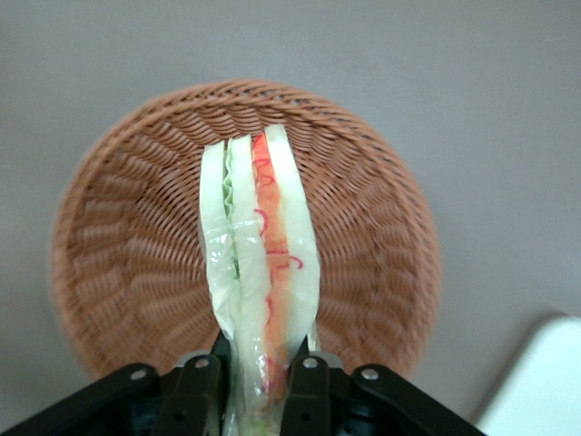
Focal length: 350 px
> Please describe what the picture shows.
A black gripper holds a sandwich in clear plastic above a round, brown wicker basket on a plain grey surface, with part of a white object visible at the lower right.
> How much distance lies between the sandwich at pixel (259, 260) and the basket at pixel (372, 251), point to point? Use cm.
17.7 cm
> Which of the spot at pixel (539, 394) and the sandwich at pixel (259, 260) is at the greater distance from the camera?
the spot at pixel (539, 394)
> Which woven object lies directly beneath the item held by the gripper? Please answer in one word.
Basket
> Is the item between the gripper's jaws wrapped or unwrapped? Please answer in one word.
Wrapped
> Report the depth value at the basket at pixel (372, 251). Use cm.
30.0 cm
